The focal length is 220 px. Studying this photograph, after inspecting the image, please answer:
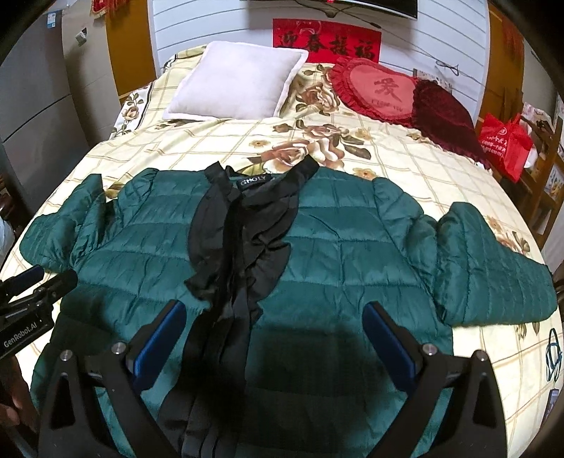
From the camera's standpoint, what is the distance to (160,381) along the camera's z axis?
0.415ft

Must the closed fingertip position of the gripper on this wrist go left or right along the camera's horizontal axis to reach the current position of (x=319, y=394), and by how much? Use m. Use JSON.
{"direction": "right", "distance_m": 0.033}

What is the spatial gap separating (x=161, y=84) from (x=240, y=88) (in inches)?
15.59

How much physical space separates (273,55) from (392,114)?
518 millimetres

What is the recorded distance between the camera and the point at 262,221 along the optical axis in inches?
9.20

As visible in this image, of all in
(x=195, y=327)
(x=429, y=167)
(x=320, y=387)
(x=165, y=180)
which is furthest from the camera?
(x=429, y=167)

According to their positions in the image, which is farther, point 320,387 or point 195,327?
point 195,327

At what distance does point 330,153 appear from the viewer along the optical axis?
0.405 meters

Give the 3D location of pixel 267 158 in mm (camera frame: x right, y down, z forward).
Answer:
(-9, -151, 378)

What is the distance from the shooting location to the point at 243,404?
12.0 cm

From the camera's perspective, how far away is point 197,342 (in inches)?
5.90

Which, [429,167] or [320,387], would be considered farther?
[429,167]

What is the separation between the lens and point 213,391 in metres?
0.125

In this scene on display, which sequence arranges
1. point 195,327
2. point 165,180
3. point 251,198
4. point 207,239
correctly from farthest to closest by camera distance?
point 165,180, point 251,198, point 207,239, point 195,327

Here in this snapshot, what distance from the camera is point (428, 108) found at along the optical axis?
2.022 feet

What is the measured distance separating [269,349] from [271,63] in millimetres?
773

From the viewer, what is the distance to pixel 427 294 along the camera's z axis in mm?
168

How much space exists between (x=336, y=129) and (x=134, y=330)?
1.921 ft

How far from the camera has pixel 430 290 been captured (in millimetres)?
169

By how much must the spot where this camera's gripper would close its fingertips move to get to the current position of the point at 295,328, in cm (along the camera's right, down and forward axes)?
(1.7, 3.4, 3.3)

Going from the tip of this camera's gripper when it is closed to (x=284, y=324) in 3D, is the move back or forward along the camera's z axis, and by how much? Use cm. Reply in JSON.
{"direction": "forward", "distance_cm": 3.5}

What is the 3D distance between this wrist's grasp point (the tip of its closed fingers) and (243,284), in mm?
61

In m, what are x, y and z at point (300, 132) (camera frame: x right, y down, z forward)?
(0.067, -0.262, 0.474)

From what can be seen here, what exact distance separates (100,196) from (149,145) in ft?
1.074

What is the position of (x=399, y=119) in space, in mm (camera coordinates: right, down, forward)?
(523, -496, 669)
